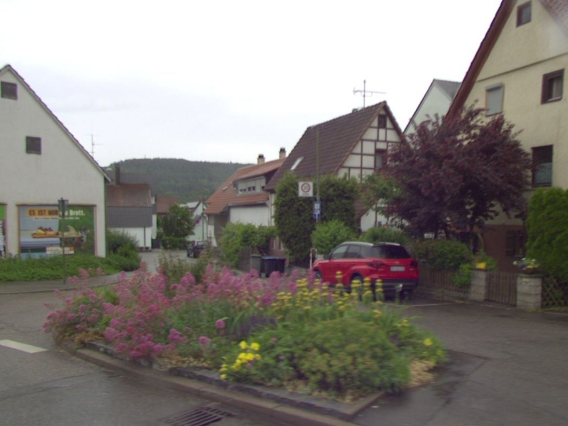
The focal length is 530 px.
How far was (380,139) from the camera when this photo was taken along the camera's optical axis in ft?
96.4

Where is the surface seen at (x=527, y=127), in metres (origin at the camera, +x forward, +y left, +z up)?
(16.72, -7.65, 2.60)

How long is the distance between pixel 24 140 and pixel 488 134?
20.8 metres

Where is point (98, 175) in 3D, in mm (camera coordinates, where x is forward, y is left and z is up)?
(28011, 9573, 1845)

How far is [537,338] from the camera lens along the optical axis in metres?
7.60

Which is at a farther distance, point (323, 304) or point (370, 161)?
point (370, 161)

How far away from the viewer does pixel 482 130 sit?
60.8 ft

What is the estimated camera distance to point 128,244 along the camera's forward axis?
1204 inches

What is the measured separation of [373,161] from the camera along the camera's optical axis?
2928cm

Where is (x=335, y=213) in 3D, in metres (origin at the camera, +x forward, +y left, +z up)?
(24.14, -2.35, -0.03)

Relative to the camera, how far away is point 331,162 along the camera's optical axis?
29513 millimetres

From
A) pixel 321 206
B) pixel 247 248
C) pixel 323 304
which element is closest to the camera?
pixel 323 304

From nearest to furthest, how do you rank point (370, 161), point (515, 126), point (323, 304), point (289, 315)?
point (323, 304)
point (289, 315)
point (515, 126)
point (370, 161)

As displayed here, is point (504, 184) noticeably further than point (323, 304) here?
Yes

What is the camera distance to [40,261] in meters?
23.8

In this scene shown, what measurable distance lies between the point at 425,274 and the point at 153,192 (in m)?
55.1

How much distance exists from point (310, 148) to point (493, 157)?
65.7 ft

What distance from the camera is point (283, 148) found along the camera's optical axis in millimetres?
45310

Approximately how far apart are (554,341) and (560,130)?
10.2m

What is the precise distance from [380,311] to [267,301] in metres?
1.70

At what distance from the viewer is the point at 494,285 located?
1342 centimetres

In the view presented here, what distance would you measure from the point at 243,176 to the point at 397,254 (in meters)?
30.3

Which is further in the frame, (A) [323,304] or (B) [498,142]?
(B) [498,142]
